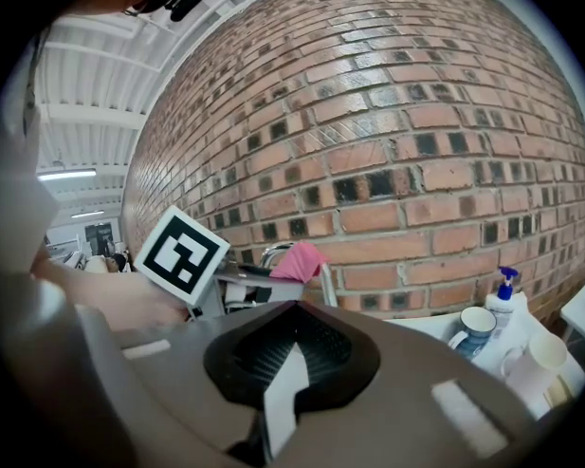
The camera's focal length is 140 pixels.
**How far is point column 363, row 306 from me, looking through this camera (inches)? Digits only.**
11.2

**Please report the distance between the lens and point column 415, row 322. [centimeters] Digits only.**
22.5

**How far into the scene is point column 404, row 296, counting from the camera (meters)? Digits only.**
0.242

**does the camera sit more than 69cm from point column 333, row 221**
Nope

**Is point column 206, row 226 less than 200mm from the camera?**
Nope

